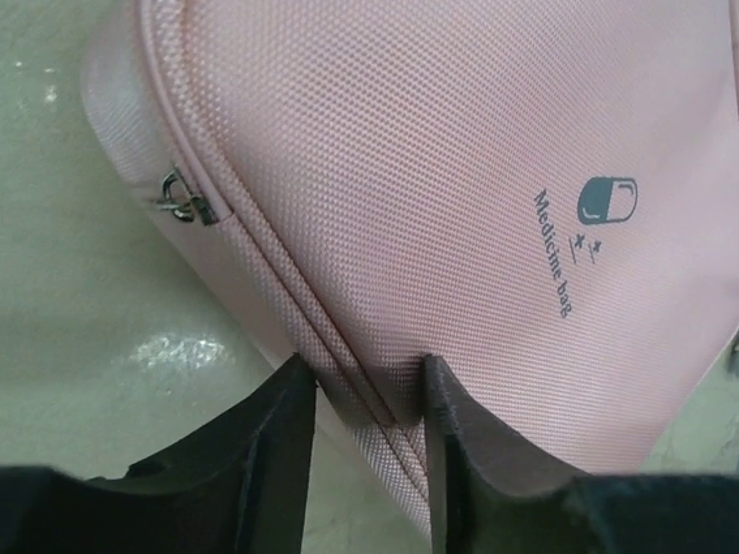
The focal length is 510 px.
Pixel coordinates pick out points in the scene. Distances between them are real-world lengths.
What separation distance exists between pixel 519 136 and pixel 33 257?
0.155 m

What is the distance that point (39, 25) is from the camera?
15.4 cm

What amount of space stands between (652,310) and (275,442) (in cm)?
18.3

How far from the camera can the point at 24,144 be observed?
15.7 centimetres

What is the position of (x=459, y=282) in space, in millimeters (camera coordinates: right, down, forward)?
(26, 1, 145)

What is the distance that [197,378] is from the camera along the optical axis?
0.200m

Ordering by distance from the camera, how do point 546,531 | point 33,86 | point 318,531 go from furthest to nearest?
point 318,531 → point 33,86 → point 546,531

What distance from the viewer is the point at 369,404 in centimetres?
13.5

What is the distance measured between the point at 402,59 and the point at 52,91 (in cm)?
11.0

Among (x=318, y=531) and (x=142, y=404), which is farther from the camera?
(x=318, y=531)

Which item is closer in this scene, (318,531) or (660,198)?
(660,198)

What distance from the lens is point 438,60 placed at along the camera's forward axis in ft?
0.426

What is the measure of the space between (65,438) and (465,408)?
14.8 cm

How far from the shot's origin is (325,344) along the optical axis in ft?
0.419

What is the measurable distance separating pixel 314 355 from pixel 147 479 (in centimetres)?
6.1

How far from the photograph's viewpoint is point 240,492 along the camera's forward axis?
0.196ft

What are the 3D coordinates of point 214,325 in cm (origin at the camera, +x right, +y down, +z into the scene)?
(-6.0, 1.9, 20.0)

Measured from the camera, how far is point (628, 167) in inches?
7.25

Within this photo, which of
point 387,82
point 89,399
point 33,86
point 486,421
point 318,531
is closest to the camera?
point 486,421

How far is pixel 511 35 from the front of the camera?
14.2 cm

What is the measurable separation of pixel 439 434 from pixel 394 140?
7.3 cm

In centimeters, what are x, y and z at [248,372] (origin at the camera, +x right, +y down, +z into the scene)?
(-5.0, 3.9, 21.1)

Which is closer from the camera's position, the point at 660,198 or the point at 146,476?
the point at 146,476
